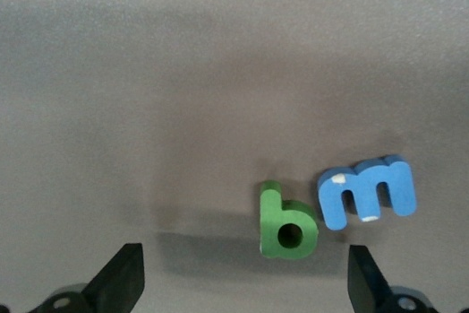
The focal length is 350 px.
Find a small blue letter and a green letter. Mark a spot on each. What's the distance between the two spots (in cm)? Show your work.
Small blue letter: pixel (391, 169), depth ≈ 13.1 cm
Green letter: pixel (289, 230), depth ≈ 14.7 cm
Offset across the image ≈ 4.6 cm
Depth offset = 14.7 - 13.1 = 1.6 cm
Straight-line distance = √(offset across the image² + depth offset²) = √(4.6² + 1.6²) = 4.9 cm
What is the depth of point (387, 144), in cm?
13.6
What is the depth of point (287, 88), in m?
0.131
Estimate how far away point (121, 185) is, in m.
0.148
